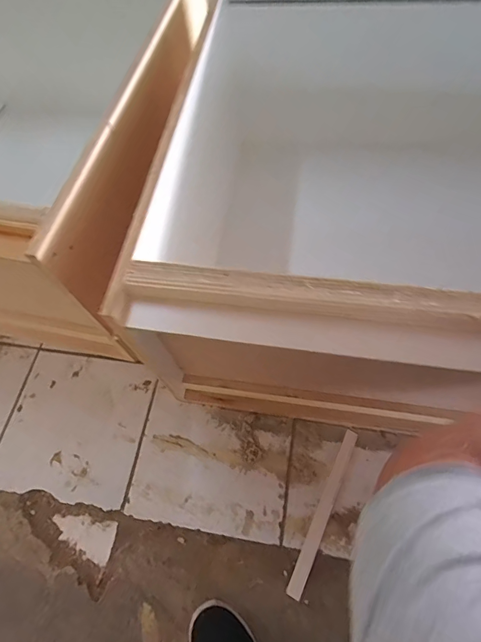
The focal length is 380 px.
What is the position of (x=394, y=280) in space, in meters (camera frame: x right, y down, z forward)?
(0.540, -0.142, 1.348)

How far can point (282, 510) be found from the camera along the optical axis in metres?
0.704

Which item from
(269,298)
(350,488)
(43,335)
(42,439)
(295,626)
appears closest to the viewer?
(269,298)

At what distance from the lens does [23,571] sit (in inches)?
27.81

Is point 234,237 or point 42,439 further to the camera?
point 234,237

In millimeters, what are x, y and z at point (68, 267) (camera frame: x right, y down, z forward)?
(-250, -78, 558)

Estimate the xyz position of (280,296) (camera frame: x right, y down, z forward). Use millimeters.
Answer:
(47, -28, 446)

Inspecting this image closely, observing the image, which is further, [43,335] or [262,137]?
[262,137]

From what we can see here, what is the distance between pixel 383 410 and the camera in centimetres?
73.2

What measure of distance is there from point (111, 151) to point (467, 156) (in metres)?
0.940

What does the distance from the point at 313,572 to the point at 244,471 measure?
0.200m

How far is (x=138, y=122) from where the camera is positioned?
0.644 meters

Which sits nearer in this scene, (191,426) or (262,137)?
(191,426)

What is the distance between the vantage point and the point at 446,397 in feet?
2.255

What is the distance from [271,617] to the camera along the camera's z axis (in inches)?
25.06

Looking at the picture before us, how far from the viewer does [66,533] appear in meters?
0.723

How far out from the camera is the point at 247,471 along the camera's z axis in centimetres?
74.0

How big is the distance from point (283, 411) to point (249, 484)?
0.153 metres

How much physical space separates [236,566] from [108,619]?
0.237m

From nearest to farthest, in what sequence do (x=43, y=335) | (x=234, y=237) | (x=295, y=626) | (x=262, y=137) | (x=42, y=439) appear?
(x=295, y=626)
(x=42, y=439)
(x=43, y=335)
(x=262, y=137)
(x=234, y=237)

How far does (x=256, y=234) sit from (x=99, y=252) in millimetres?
811

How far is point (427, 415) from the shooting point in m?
0.718

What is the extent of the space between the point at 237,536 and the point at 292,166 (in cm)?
101.6
